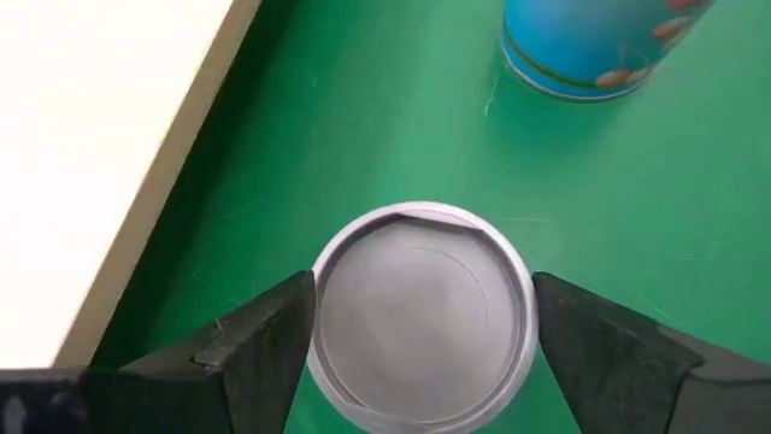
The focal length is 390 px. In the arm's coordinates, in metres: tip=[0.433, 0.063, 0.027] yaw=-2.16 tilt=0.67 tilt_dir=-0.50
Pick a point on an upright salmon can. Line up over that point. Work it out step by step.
Upright salmon can: pixel (421, 316)
Going straight down, the gripper lands at: (425, 289)
Gap right in the picture ~ -0.002 m
Gap up in the picture ~ -0.007 m
Picture right, in the arm's axes = (cos(yaw), sin(yaw)) = (cos(-2.16), sin(-2.16)) = (-0.556, -0.831)
Picture up, in the arm's axes = (-sin(yaw), cos(yaw)) = (0.831, -0.556)
Move = gap right * picture right + gap up * picture up = -0.002 * (-0.556, -0.831) + (-0.007) * (0.831, -0.556) = (-0.005, 0.006) m
Goal = tip + move = (0.433, 0.063) + (-0.005, 0.006) = (0.428, 0.069) m
Length of the move = sqrt((-0.005)**2 + 0.006**2) = 0.008 m
Lined up before moving (within 0.02 m)? 0.008 < 0.02, so yes
